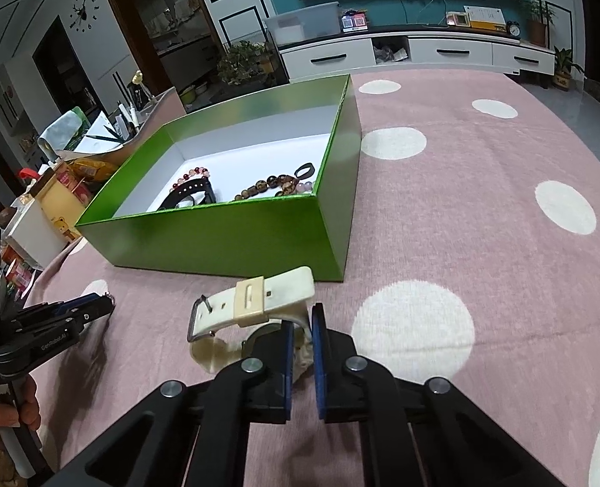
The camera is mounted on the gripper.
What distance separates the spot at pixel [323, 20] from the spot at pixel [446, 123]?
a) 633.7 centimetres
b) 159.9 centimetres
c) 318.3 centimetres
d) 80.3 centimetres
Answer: b
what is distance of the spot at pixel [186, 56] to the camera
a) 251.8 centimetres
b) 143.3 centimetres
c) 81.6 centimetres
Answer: a
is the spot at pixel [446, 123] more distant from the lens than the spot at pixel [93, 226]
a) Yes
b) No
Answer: a
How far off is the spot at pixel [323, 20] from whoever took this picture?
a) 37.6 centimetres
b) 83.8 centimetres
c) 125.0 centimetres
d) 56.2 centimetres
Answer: c
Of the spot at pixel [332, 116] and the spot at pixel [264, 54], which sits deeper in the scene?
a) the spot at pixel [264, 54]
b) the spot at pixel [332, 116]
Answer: a
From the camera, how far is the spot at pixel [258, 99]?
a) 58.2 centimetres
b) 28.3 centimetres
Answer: b
